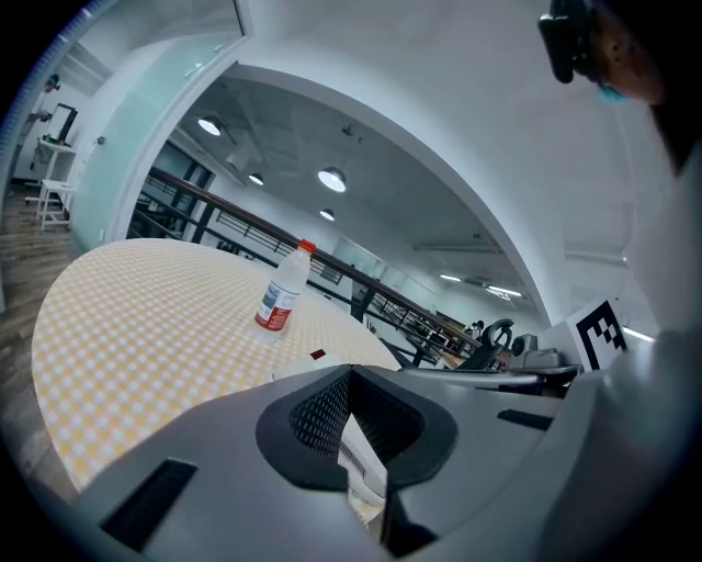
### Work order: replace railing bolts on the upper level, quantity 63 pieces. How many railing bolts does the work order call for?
63 pieces

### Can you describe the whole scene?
A gripper reaches over a table covered in a yellow and white checked pattern, where a labelled bottle stands. Behind the table is a dark railing in front of a large indoor space with ceiling lights. A frosted glass panel and a wood-look floor are on the left, and a black and white square marker is on the right.

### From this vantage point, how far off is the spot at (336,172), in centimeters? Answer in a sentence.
I'd say 232.3 centimetres.

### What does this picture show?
A wide-angle view from a gripper shows a plastic bottle with a red cap standing on a table with a checked cloth.

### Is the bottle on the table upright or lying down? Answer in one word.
Upright

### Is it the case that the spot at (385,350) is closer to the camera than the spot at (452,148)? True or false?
true

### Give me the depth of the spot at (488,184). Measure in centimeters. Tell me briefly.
120.1 centimetres or so.

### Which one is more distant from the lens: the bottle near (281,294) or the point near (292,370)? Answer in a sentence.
The bottle is the more distant one.

